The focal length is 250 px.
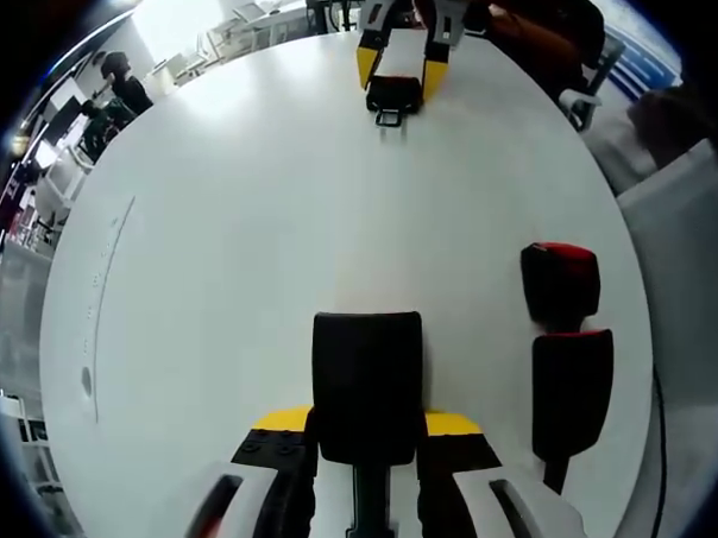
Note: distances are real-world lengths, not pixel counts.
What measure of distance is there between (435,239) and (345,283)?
62mm

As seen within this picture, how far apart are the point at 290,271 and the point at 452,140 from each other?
0.540 feet

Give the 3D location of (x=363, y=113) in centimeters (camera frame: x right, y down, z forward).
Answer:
(0.3, -14.7, 20.5)

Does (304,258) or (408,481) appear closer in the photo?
(408,481)

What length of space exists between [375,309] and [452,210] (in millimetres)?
83

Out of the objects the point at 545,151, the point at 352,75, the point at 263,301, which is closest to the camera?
the point at 263,301

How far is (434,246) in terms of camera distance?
5.88 inches

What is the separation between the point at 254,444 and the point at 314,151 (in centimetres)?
20.2

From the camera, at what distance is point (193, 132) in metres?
0.253

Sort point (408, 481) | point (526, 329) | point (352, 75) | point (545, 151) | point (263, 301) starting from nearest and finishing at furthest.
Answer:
point (408, 481) → point (526, 329) → point (263, 301) → point (545, 151) → point (352, 75)

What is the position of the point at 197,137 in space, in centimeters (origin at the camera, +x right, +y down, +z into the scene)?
(-20.6, -17.4, 24.3)

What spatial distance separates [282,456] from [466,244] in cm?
14.7

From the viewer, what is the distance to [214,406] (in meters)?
0.129

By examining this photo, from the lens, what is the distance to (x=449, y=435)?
71mm

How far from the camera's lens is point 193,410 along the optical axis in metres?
0.129

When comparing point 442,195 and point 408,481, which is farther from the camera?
point 442,195

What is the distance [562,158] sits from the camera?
0.168 meters

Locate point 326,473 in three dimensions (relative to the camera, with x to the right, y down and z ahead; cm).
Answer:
(-2.0, 11.6, 10.9)

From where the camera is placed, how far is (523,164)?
6.58 inches

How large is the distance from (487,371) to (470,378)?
11 millimetres

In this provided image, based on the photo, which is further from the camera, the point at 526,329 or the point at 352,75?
the point at 352,75

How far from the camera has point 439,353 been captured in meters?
0.127

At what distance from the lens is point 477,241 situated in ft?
0.482
